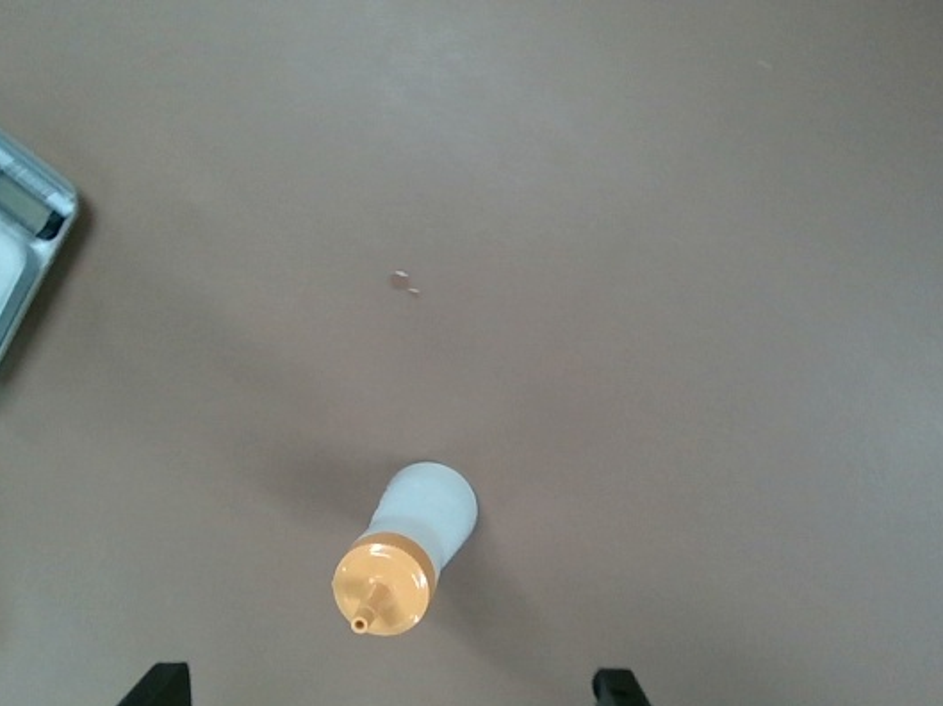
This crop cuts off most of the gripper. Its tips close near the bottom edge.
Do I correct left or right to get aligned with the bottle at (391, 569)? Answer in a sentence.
Relative to the end effector, the bottle at (391, 569) falls on the left.

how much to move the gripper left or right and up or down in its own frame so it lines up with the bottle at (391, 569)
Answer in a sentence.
Aligning the claw with the bottle at (391, 569) in gripper coordinates takes 1.6cm left and 3.7cm down.

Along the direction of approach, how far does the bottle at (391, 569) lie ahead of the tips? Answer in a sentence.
The forward distance from the fingertips along the approach axis to the bottle at (391, 569) is 19.9cm.

